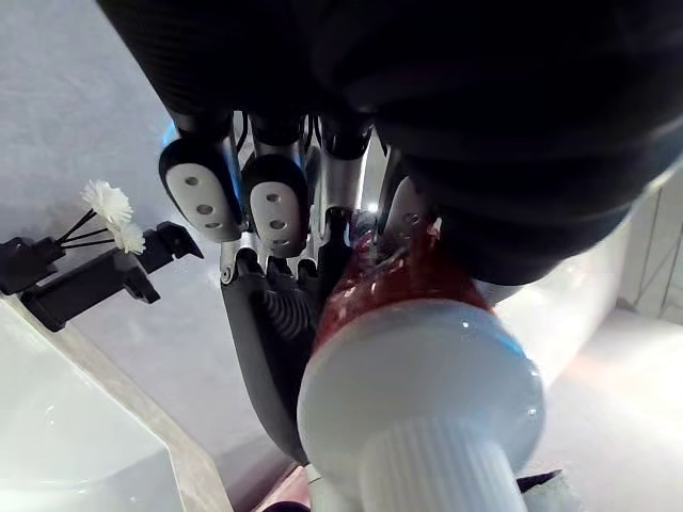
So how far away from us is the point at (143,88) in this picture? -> Depth: 36.5 centimeters.
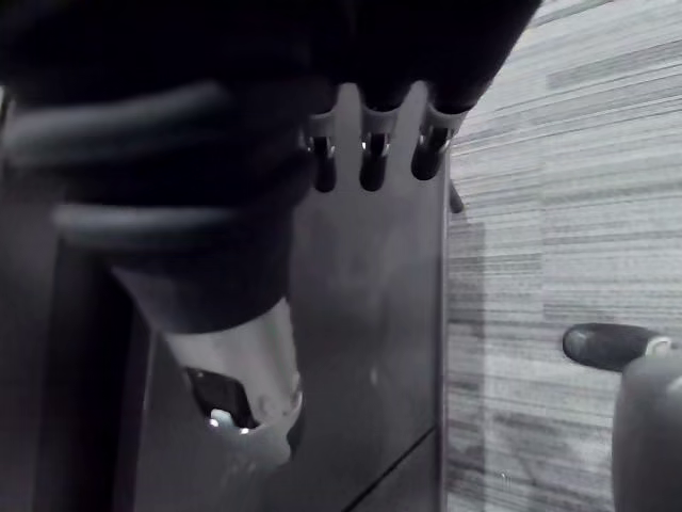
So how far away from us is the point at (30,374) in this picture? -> Depth: 8.1 centimeters.
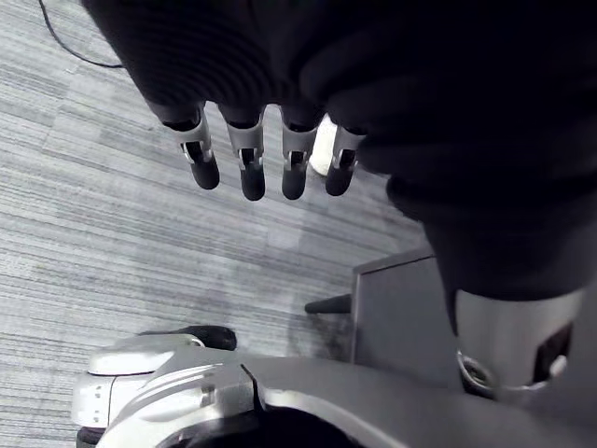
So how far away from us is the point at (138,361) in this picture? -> Depth: 24.6 centimeters.
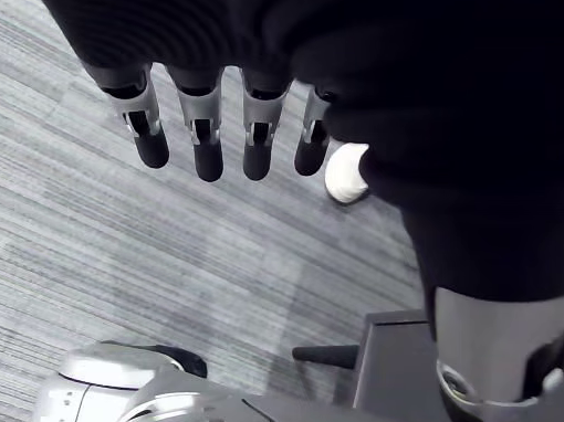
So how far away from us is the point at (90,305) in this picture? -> Depth: 55.2 centimeters.
